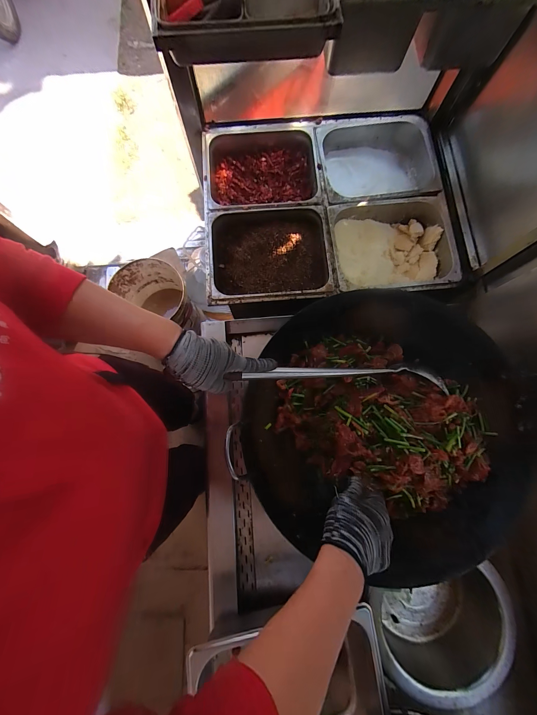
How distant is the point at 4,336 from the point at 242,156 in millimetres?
818

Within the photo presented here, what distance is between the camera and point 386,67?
21.97 inches

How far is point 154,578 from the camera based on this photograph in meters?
1.061

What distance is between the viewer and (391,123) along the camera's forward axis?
77.6 cm

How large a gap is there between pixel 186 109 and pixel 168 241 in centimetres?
126.8

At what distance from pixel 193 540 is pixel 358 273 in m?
1.148

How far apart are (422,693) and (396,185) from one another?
1184 mm

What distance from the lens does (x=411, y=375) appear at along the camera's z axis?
1.546ft

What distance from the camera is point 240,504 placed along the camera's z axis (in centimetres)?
59.0

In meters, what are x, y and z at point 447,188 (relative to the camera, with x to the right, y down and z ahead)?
(0.536, -0.506, 0.802)

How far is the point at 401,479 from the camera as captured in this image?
425 millimetres

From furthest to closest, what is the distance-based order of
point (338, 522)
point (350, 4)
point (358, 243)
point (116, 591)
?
point (358, 243), point (350, 4), point (338, 522), point (116, 591)

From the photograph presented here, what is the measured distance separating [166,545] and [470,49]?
5.486 ft

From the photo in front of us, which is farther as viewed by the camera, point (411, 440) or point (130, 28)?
point (130, 28)

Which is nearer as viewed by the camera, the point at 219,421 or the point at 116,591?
the point at 116,591

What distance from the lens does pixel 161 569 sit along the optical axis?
1057 millimetres

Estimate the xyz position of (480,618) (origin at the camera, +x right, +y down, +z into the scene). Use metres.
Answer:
(0.435, 0.537, 0.552)

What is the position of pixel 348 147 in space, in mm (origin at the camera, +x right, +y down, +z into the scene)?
(237, -621, 791)

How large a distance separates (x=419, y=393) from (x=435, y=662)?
545 mm

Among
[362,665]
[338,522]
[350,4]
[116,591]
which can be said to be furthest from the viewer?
[362,665]

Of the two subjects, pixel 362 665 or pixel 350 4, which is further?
pixel 362 665

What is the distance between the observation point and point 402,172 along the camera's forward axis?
0.823 m

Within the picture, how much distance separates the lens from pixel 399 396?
0.471 meters
